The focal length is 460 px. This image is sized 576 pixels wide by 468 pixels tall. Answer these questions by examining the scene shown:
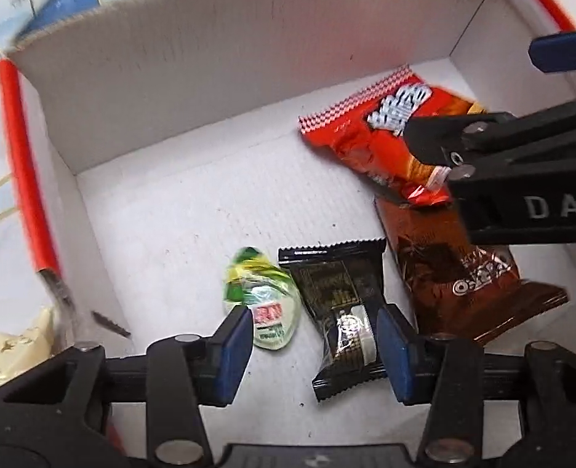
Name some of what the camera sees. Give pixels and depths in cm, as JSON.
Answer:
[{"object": "red snack bag", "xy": [376, 135], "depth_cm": 24.0}, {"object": "brown bag", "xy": [469, 283], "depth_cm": 21.0}, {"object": "white cardboard box", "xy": [198, 55], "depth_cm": 20.9}, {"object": "small green-white candy", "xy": [266, 301], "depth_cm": 22.3}, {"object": "black wrapped snack", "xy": [346, 307], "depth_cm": 21.5}]

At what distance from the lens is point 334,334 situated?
0.698ft

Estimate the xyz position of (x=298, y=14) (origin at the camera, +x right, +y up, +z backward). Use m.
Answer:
(0.004, 0.109, -0.211)

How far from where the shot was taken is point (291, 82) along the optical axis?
264 millimetres

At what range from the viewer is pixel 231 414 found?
220 millimetres

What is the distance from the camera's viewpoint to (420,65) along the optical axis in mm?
304

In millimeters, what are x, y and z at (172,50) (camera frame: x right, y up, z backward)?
(-54, 84, -197)

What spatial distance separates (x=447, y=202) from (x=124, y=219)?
172 millimetres

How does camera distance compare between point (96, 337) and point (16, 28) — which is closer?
point (96, 337)

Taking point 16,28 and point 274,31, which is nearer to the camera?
point 274,31

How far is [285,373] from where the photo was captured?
9.03 inches

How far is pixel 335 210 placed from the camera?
0.860ft

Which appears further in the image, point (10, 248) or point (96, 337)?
point (10, 248)

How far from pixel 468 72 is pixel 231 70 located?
17.6 cm

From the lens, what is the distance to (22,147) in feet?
0.459

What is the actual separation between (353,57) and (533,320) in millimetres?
198

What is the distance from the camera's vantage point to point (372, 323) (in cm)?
21.0

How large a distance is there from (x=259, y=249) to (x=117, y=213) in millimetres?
81
